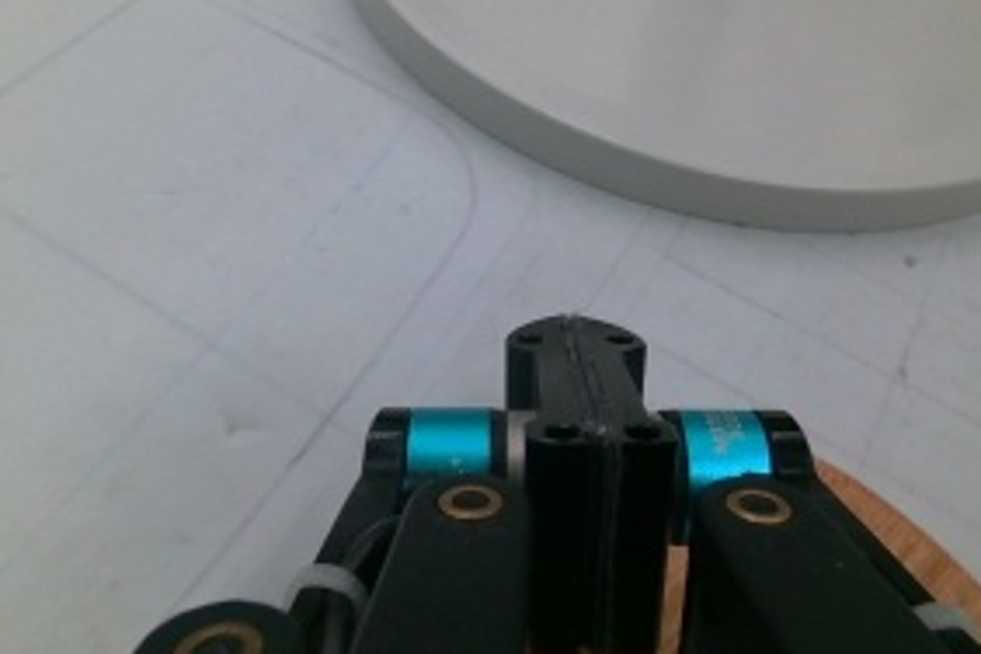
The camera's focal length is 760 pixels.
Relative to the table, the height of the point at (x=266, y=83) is zero centimetres.
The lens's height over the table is twelve centimetres.
